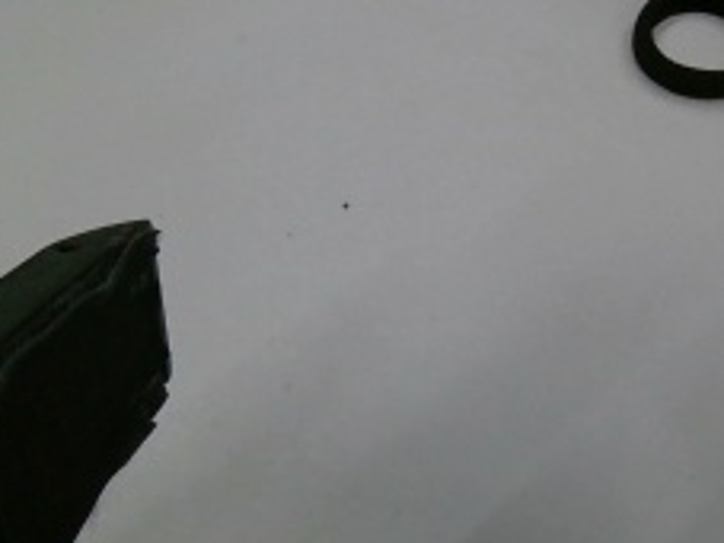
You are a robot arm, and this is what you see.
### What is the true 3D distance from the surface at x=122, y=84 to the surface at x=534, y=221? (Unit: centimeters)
15.5 cm.

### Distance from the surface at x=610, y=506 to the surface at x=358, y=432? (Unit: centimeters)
5.5 cm.

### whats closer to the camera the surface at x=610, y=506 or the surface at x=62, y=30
The surface at x=610, y=506.

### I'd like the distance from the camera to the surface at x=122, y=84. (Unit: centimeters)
24.9 cm.

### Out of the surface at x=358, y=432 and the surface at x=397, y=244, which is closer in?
The surface at x=358, y=432.

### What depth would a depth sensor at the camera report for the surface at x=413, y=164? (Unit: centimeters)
19.9 cm.

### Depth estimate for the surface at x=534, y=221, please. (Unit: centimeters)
17.8 cm.

